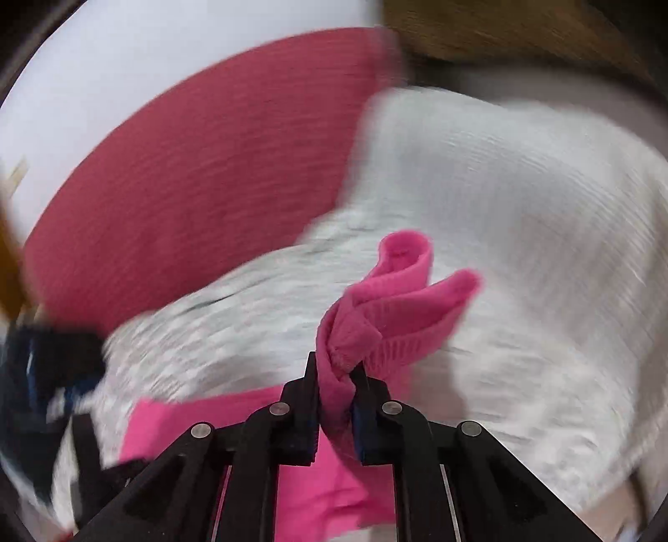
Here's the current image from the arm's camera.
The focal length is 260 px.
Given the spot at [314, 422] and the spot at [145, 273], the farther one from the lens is the spot at [145, 273].
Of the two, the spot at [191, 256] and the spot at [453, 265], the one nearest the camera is the spot at [453, 265].
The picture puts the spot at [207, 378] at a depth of 351 millimetres.
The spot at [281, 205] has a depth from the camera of 503 millimetres.
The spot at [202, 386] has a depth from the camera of 343 millimetres.
